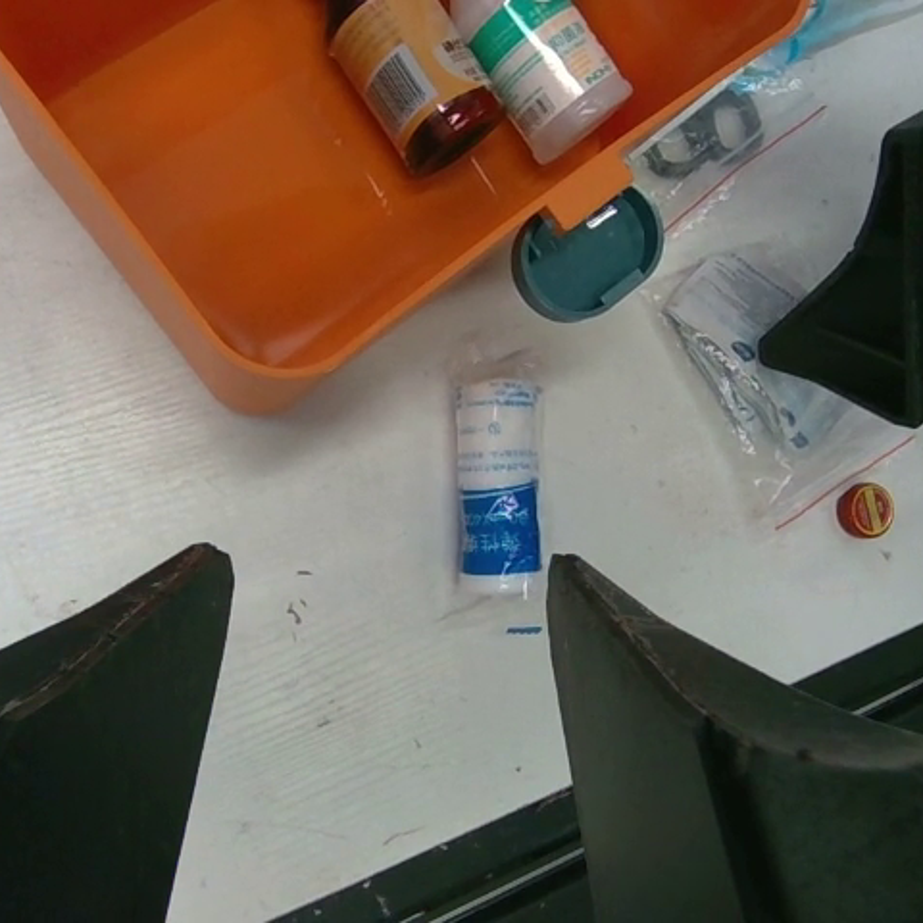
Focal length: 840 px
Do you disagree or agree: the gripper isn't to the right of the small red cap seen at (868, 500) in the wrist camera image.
Agree.
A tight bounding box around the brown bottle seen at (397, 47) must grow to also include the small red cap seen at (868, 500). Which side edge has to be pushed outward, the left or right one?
Right.
